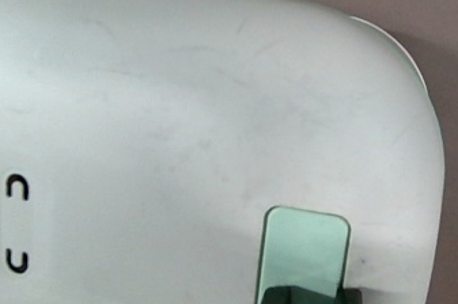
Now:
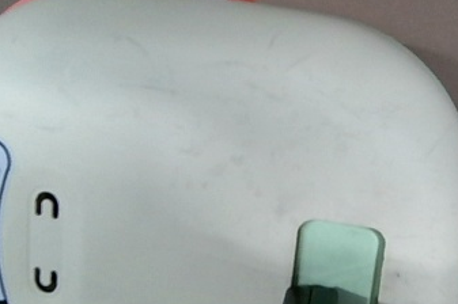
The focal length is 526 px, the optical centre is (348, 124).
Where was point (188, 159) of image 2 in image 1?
[156, 143]
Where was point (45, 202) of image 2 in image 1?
[15, 184]
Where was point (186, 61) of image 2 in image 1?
[154, 46]
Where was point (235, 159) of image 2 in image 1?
[203, 144]
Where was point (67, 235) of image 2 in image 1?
[37, 217]
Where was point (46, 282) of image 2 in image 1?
[18, 264]
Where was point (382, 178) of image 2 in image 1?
[348, 164]
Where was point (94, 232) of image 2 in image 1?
[64, 215]
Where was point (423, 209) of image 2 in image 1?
[389, 195]
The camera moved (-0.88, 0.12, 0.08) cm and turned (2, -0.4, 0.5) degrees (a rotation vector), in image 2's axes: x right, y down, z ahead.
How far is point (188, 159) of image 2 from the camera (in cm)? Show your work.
Same point in image 1: (156, 143)
Lens distortion: small
Without the rotation = (156, 143) rotated by (-2, 0.4, -0.5) degrees = (160, 163)
Parallax in x = 160 - 188 = -28 px
Pixels from centre = 160 - 348 = -188 px
Depth = (focal length · move right - pixels from centre · move ahead) / parallax = (526 · (-0.88) - (-188) · 0.08) / (-28) = (-462.88 - (-15.04)) / (-28) = -447.84 / (-28) = 16.0 cm
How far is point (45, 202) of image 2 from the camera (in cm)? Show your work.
Same point in image 1: (15, 184)
Lens distortion: small
Without the rotation = (15, 184) rotated by (-2, 0.4, -0.5) degrees = (19, 205)
Parallax in x = 19 - 45 = -26 px
Pixels from centre = 19 - 348 = -329 px
Depth = (focal length · move right - pixels from centre · move ahead) / parallax = (526 · (-0.88) - (-329) · 0.08) / (-26) = (-462.88 - (-26.32)) / (-26) = -436.56 / (-26) = 16.8 cm
